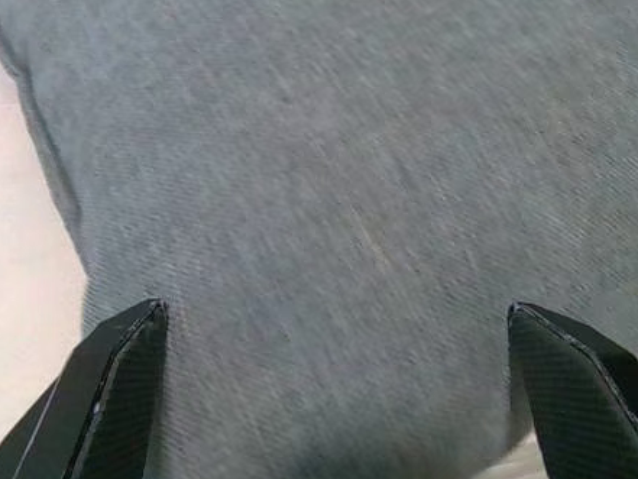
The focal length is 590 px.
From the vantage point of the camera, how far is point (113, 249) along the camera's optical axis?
12.1 cm

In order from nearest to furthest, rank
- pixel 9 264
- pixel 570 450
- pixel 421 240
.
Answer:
1. pixel 570 450
2. pixel 421 240
3. pixel 9 264

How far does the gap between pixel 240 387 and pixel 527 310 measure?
5.3cm

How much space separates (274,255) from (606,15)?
98 millimetres

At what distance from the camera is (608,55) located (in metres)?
0.136

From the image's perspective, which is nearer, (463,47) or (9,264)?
(463,47)

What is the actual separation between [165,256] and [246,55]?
5.2cm

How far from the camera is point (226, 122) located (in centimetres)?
12.8

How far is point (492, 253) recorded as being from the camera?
0.384 ft

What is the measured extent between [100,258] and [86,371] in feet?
0.142

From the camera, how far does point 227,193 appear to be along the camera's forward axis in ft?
0.392

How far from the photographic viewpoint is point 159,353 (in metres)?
0.105

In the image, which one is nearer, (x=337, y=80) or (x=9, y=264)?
(x=337, y=80)

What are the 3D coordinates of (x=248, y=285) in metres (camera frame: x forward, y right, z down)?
(0.112, -0.014, 0.009)

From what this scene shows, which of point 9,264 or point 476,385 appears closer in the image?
point 476,385

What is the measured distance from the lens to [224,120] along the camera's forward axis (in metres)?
0.128

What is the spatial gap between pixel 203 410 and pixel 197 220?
0.037 meters

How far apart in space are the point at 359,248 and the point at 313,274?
0.034 ft

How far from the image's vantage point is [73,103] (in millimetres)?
149

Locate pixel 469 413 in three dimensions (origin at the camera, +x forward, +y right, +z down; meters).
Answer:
(0.111, 0.028, 0.032)

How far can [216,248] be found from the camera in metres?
0.116

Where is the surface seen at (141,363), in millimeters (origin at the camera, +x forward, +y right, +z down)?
(96, -29, 20)

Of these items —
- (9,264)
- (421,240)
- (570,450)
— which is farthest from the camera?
(9,264)
